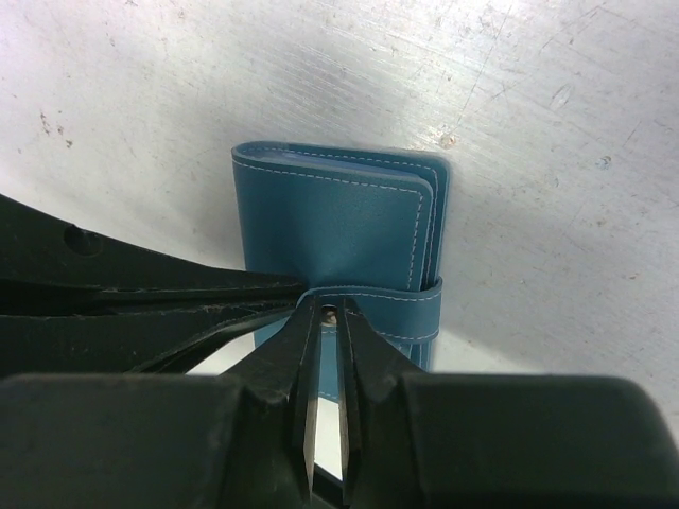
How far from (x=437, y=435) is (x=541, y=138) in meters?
0.11

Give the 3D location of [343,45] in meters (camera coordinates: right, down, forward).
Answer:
(0.002, -0.065, 0.130)

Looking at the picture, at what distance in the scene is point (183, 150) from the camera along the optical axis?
0.579 ft

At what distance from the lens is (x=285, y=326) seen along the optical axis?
0.11 metres

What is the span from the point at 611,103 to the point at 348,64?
7.5 centimetres

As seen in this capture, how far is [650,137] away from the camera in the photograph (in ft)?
0.35

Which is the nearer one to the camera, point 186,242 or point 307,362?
point 307,362

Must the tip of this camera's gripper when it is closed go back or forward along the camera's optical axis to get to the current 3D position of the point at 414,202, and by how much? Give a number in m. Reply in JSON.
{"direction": "back", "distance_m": 0.022}

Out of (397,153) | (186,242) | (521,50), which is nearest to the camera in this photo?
(521,50)

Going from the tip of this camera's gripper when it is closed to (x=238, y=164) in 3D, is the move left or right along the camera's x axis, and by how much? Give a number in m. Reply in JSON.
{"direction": "left", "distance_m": 0.032}

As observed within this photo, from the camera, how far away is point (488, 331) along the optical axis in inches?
5.94

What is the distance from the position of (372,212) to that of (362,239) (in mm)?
11

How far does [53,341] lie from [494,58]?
0.13 meters

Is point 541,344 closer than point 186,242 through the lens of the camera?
Yes

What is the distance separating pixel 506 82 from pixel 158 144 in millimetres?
141

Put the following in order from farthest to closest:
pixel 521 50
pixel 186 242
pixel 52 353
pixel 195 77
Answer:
pixel 186 242 > pixel 195 77 > pixel 521 50 > pixel 52 353

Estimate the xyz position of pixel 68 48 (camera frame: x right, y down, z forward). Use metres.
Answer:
(-0.117, -0.089, 0.179)

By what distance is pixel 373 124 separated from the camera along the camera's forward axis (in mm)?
136

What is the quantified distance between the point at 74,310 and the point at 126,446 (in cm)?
8.1

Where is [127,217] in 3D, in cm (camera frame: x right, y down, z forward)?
(-10.7, -1.8, 21.2)

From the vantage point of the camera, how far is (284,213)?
14.7 centimetres

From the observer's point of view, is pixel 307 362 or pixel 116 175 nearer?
pixel 307 362

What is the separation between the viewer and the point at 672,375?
0.13 m

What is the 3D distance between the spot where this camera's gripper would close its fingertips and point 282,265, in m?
0.03

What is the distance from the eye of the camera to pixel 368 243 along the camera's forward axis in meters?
0.14

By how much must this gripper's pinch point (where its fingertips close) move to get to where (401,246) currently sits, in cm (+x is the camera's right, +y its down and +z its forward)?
(2.4, -2.1, -1.4)

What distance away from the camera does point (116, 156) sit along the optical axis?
196 millimetres
